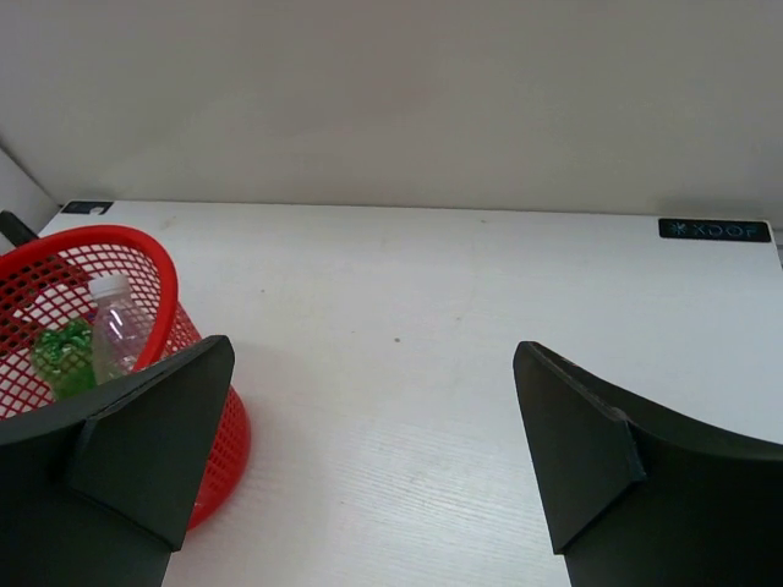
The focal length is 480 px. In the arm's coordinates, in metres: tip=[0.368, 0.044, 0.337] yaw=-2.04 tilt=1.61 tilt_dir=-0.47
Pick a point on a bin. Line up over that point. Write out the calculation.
Bin: at (49, 257)
Going straight down, the gripper lands at: (467, 576)
Error right in the picture: about -0.329 m
Error up in the picture: about 0.219 m
Picture right, in the arm's axes = (cos(yaw), sin(yaw)) = (cos(-2.04), sin(-2.04)) = (-0.452, -0.892)
Picture up, in the arm's axes = (-sin(yaw), cos(yaw)) = (0.892, -0.452)
Move = error right * picture right + error up * picture up = -0.329 * (-0.452, -0.892) + 0.219 * (0.892, -0.452) = (0.344, 0.194) m
Target = tip + move = (0.368, 0.044) + (0.344, 0.194) = (0.712, 0.238) m
Distance to move = sqrt(0.344^2 + 0.194^2) = 0.395 m
Lined up before moving (within 0.02 m)? 0.395 >= 0.02, so no
